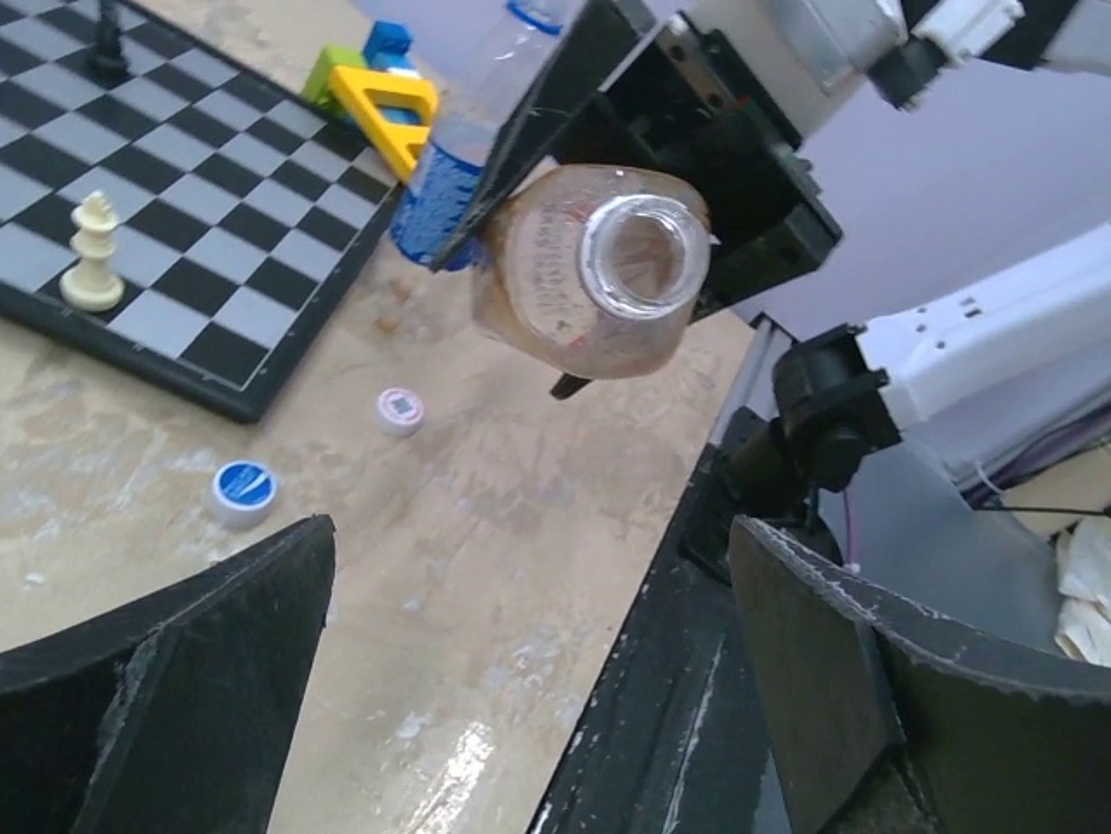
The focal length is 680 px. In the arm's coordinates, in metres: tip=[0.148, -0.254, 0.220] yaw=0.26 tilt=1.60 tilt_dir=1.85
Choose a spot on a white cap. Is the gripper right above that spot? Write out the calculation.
White cap: at (245, 487)
Where the gripper would land: (314, 787)
Offset right in the picture ≈ -0.068 m
Offset up in the picture ≈ 0.123 m
Picture right, in the arm's axes = (cos(yaw), sin(yaw)) = (cos(0.26), sin(0.26)) = (0.966, 0.257)
Picture up, in the arm's axes = (-sin(yaw), cos(yaw)) = (-0.257, 0.966)
Move = offset right · picture right + offset up · picture up = -0.068 · (0.966, 0.257) + 0.123 · (-0.257, 0.966) = (-0.097, 0.101) m
Target = tip + move = (0.148, -0.254) + (-0.097, 0.101) = (0.051, -0.153) m
Length of the move = √((-0.097)² + 0.101²) = 0.140 m
Lined up (within 0.02 m)? 0.140 ≥ 0.02, so no
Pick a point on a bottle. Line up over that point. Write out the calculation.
Bottle: at (592, 261)
Where the gripper would land: (314, 787)
Offset right in the picture ≈ 0.001 m
Offset up in the picture ≈ 0.065 m
Picture right, in the arm's axes = (cos(yaw), sin(yaw)) = (cos(0.26), sin(0.26)) = (0.966, 0.257)
Picture up, in the arm's axes = (-sin(yaw), cos(yaw)) = (-0.257, 0.966)
Move = offset right · picture right + offset up · picture up = 0.001 · (0.966, 0.257) + 0.065 · (-0.257, 0.966) = (-0.016, 0.063) m
Target = tip + move = (0.148, -0.254) + (-0.016, 0.063) = (0.132, -0.191) m
Length of the move = √((-0.016)² + 0.063²) = 0.065 m
Lined up already (within 0.02 m)? 0.065 ≥ 0.02, so no
